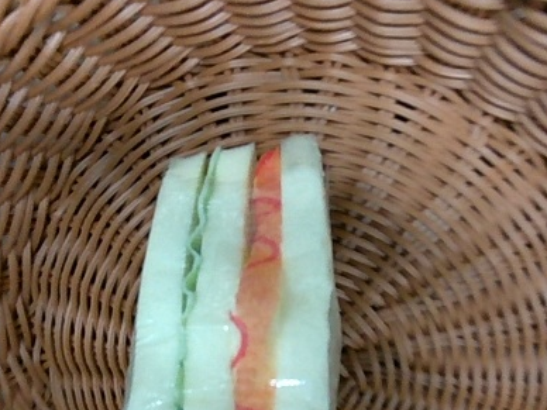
Query: Distance from camera to the sandwich at (234, 340): does it exceed 6.1 cm?
Result: yes
Query: I'm wondering how far the basket at (502, 199) is from the sandwich at (234, 340). [cm] Round it.
Result: 11 cm
Query: Estimate how far from the lens the basket at (502, 199) is. [cm] Round it.
Result: 18 cm
Query: how far the spot at pixel (133, 59) from the spot at pixel (258, 344)
[cm] Round it.
Result: 11 cm
Query: Which is further off, the spot at pixel (258, 344) or the spot at pixel (495, 261)?
Result: the spot at pixel (495, 261)
Query: Is the spot at pixel (47, 28) nearer the camera than the spot at pixel (470, 302) is?
Result: yes
Query: From the spot at pixel (334, 68), how far is the spot at pixel (495, 261) in cm? Round it.
Result: 9 cm
Query: The spot at pixel (334, 68) and the spot at pixel (179, 324): which of them is farther from the lens?
Result: the spot at pixel (334, 68)
